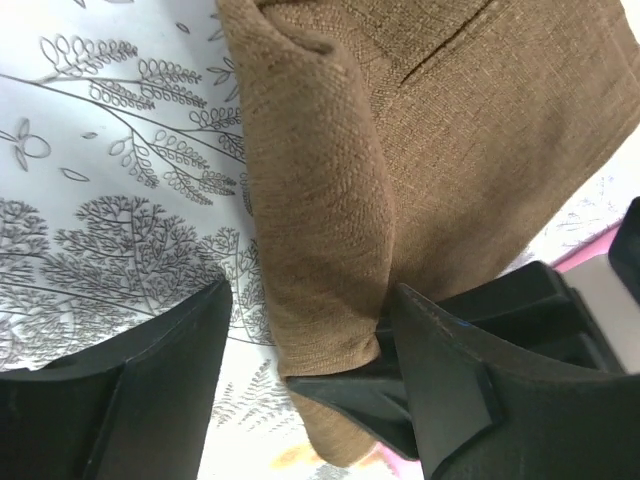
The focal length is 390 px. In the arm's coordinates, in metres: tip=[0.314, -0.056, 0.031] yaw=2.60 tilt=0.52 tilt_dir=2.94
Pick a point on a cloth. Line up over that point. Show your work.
Cloth: pixel (421, 132)
Where the gripper would land: (308, 291)
Error right in the picture ≈ 0.051 m
Error up in the picture ≈ 0.049 m
Picture right, in the arm's axes = (cos(yaw), sin(yaw)) = (cos(2.60), sin(2.60)) = (-0.857, 0.516)
Picture up, in the arm's axes = (-sin(yaw), cos(yaw)) = (-0.516, -0.857)
Move = error right * picture right + error up * picture up = 0.051 * (-0.857, 0.516) + 0.049 * (-0.516, -0.857) = (-0.069, -0.016) m
Target = tip + move = (0.314, -0.056) + (-0.069, -0.016) = (0.245, -0.072) m
Length of the move = sqrt((-0.069)^2 + (-0.016)^2) = 0.071 m
Lined up before the move (within 0.02 m)? 0.071 >= 0.02, so no
